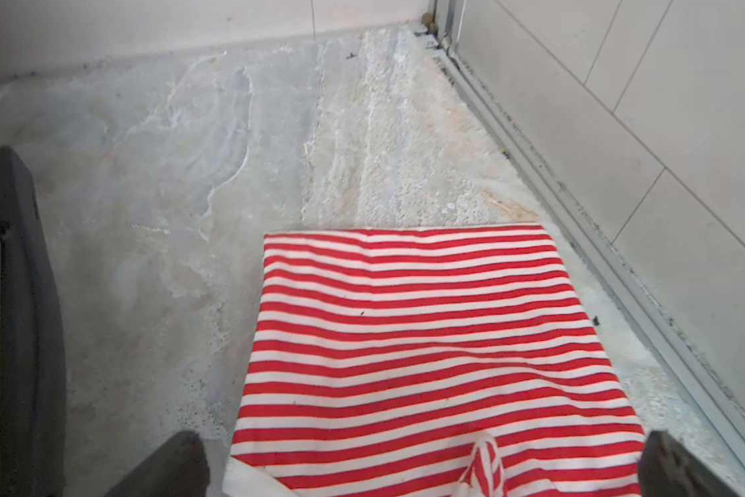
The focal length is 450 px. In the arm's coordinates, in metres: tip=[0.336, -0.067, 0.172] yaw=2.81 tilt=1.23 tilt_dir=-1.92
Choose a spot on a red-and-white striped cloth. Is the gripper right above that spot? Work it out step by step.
Red-and-white striped cloth: pixel (431, 358)
Spot straight below the gripper: below the image
Gap right in the image ≈ 0.021 m
Gap up in the image ≈ 0.089 m
Image right, in the arm's axes = (cos(yaw), sin(yaw)) = (cos(2.81), sin(2.81)) = (-0.946, 0.326)
Image up, in the arm's axes = (-sin(yaw), cos(yaw)) = (-0.326, -0.946)
Move = gap right × image right + gap up × image up = 0.021 × (-0.946, 0.326) + 0.089 × (-0.326, -0.946) = (-0.049, -0.077) m
Goal = tip + move = (0.336, -0.067) + (-0.049, -0.077) = (0.287, -0.144) m
Distance to move = √((-0.049)² + (-0.077)²) = 0.091 m
Lined up (within 0.02 m)? 0.091 ≥ 0.02, so no
